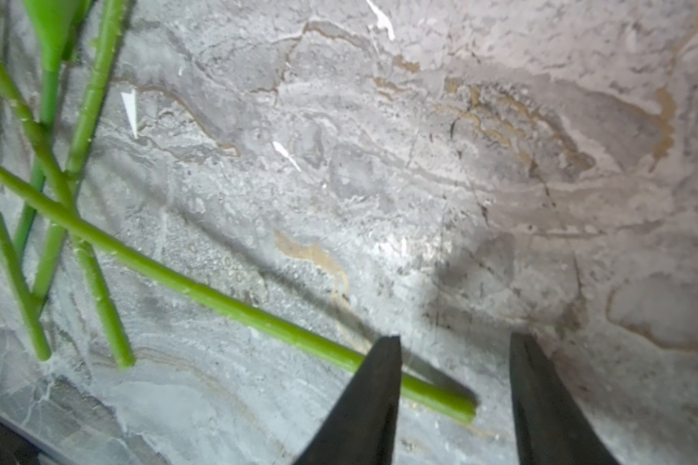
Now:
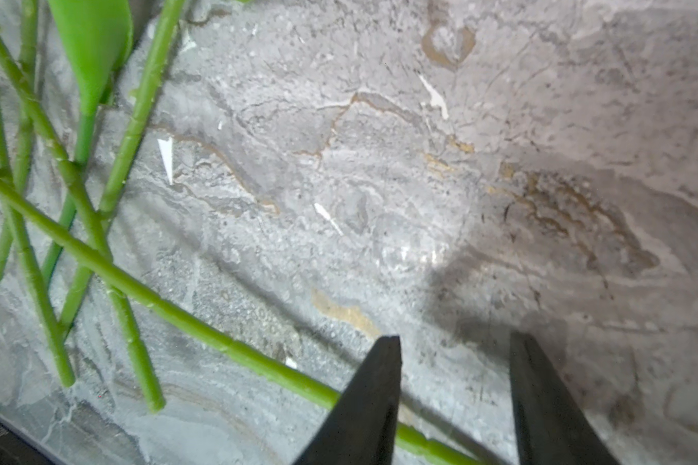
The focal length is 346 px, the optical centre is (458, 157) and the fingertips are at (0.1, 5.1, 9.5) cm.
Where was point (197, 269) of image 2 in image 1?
[164, 224]
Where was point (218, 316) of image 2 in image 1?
[187, 270]
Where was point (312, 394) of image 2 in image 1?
[280, 341]
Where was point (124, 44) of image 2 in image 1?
out of view
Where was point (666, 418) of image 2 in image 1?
[608, 322]
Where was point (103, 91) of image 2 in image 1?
[64, 45]
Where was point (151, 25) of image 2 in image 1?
out of view
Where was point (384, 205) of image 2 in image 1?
[338, 136]
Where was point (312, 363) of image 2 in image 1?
[278, 307]
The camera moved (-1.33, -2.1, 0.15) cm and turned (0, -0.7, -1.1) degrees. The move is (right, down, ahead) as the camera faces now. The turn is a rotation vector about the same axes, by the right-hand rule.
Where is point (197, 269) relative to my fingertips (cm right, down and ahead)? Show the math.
Match in image 1: (164, 224)
Lens distortion: small
Without the rotation = (164, 224) rotated by (0, 0.7, 1.1) degrees = (170, 218)
Shift in y = 218 − 269 = -51 px
Pixels from centre = 218 − 157 = 61 px
Depth = (focal length × move down − pixels from centre × move ahead) / shift = (346 × (-2.1) − 61 × 0.15) / (-51) = (-726.6 − 9.15) / (-51) = -735.75 / (-51) = 14.4 cm
Right of the camera ≈ -10.9 cm
Down from the camera ≈ 4.4 cm
Offset = (right, down, depth) − fingertips = (-10.9, 4.4, 14.4) − (0.1, 5.1, 9.5) = (-11.0, -0.7, 4.9) cm
Between the fingers? no
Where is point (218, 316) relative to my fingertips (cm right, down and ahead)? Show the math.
Match in image 1: (187, 270)
Lens distortion: small
Without the rotation = (187, 270) rotated by (0, 0.7, 1.1) degrees = (192, 264)
Shift in y = 264 − 316 = -52 px
Pixels from centre = 264 − 157 = 107 px
Depth = (focal length × move down − pixels from centre × move ahead) / shift = (346 × (-2.1) − 107 × 0.15) / (-52) = (-726.6 − 16.05) / (-52) = -742.65 / (-52) = 14.3 cm
Right of the camera ≈ -9.9 cm
Down from the camera ≈ 6.2 cm
Offset = (right, down, depth) − fingertips = (-9.9, 6.2, 14.3) − (0.1, 5.1, 9.5) = (-10.0, 1.1, 4.8) cm
Between the fingers? no
